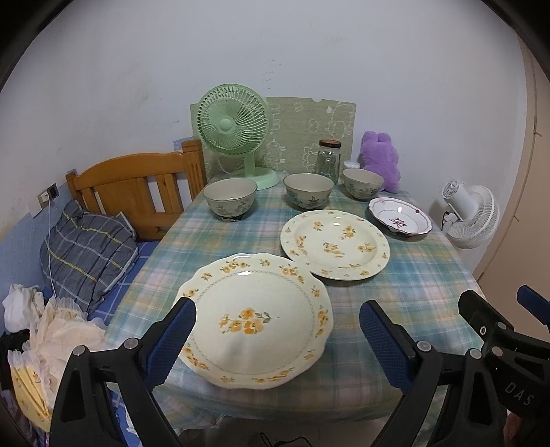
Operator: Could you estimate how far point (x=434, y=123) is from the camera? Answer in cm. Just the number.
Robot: 55.7
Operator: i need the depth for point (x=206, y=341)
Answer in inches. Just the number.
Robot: 9.5
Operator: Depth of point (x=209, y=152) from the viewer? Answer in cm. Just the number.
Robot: 73.0
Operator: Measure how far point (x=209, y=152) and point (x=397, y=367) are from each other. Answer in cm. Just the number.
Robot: 83.0
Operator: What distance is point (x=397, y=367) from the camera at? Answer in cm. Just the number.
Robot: 6.5
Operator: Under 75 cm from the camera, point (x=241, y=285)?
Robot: Yes
